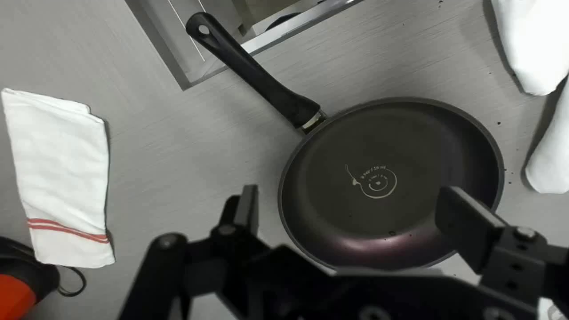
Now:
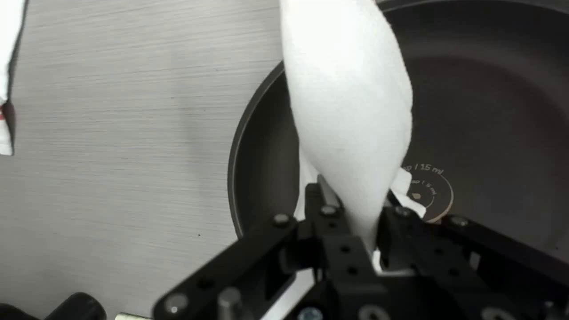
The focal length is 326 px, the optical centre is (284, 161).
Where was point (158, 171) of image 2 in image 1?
hidden
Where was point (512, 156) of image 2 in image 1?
[418, 149]
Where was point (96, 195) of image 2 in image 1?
hidden
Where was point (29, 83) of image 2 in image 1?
[120, 215]
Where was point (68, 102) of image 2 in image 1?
[151, 215]
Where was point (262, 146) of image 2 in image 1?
[292, 195]
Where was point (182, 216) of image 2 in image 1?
hidden
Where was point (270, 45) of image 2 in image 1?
[273, 140]
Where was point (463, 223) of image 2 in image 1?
on the gripper
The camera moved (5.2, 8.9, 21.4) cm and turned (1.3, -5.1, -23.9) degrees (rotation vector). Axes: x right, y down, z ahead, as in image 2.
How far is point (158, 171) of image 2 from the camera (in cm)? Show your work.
Same point in image 1: hidden, so can't triangulate
Depth by eye ~ 39.3 cm
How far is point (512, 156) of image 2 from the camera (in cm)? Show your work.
Same point in image 1: (418, 149)
Lens distortion: small
With the camera's turn undone = (418, 149) rotated by (-1.3, 5.1, 23.9) degrees = (444, 220)
Shift in x = 444 - 512 = -68 px
Pixels from centre = 444 - 284 = 160 px
Depth = (focal length * move right - pixels from centre * move ahead) / shift = (326 * 5.2 - 160 * 21.4) / (-68) = (1695.2 - 3424) / (-68) = -1728.8 / (-68) = 25.4 cm
